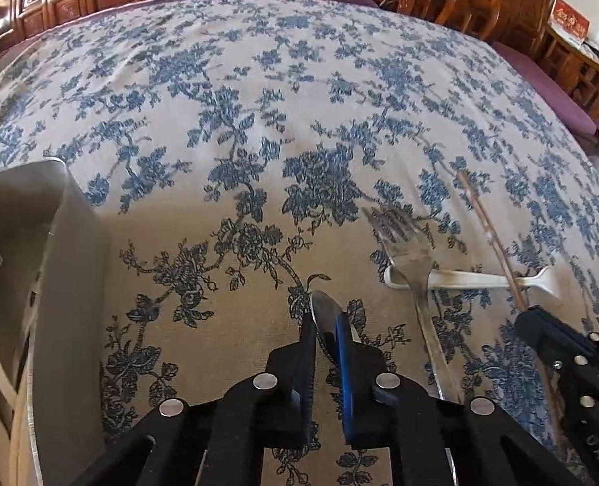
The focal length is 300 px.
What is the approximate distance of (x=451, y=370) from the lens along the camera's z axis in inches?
5.25

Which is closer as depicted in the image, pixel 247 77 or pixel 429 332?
pixel 429 332

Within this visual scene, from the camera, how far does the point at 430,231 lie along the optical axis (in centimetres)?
17.8

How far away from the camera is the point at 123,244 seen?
0.152 metres

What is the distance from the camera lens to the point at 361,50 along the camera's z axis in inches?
12.03

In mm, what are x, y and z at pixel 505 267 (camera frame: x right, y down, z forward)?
(138, 17, 169)

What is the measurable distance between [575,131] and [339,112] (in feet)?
3.355

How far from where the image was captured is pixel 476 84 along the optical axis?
31.5cm

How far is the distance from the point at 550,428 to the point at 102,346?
262 millimetres

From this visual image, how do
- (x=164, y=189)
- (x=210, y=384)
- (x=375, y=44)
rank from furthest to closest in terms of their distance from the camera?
(x=375, y=44)
(x=164, y=189)
(x=210, y=384)

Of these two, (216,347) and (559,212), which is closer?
(216,347)

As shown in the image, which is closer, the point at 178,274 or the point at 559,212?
the point at 178,274

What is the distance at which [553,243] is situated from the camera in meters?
0.186

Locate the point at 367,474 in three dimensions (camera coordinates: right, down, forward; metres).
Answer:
(0.028, 0.105, 0.105)

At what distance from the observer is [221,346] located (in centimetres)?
13.2

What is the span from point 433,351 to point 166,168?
0.192 meters

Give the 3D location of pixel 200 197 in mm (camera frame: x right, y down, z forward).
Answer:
(-59, -27, 172)

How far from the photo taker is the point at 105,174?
0.175 meters

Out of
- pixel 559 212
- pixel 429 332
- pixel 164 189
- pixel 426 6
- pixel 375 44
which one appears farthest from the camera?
pixel 426 6

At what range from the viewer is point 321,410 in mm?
121

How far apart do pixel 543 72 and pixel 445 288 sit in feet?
4.359

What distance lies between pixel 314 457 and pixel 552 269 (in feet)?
0.593

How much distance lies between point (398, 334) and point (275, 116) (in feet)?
0.576
